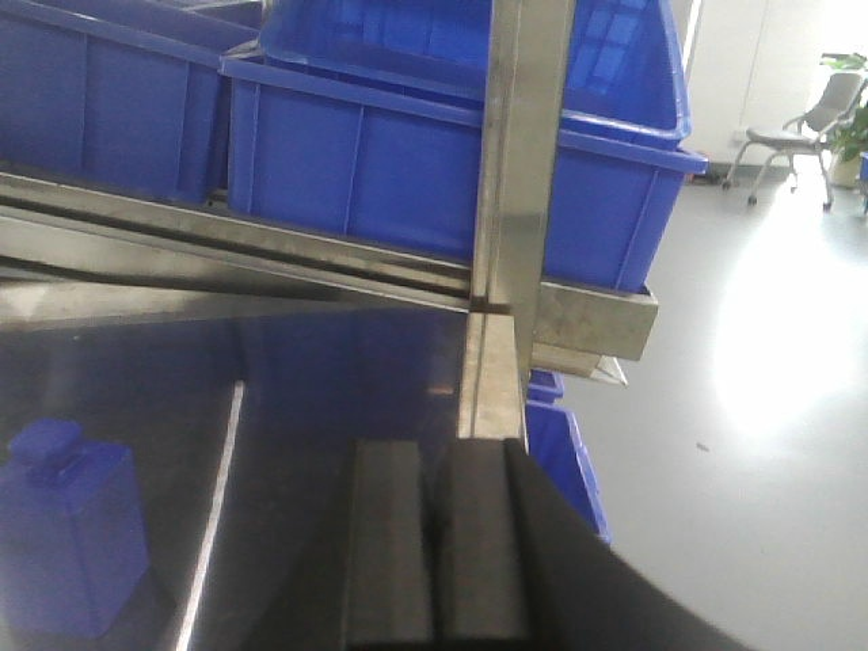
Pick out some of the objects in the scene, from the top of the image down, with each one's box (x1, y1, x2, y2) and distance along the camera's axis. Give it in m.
- blue plastic bin: [0, 0, 258, 202]; 0.680 m
- blue plastic bin: [262, 0, 690, 149]; 0.851 m
- blue plastic bin: [221, 57, 707, 292]; 0.642 m
- blue plastic bin: [525, 401, 612, 544]; 1.195 m
- blue plastic bottle: [0, 419, 149, 637]; 0.276 m

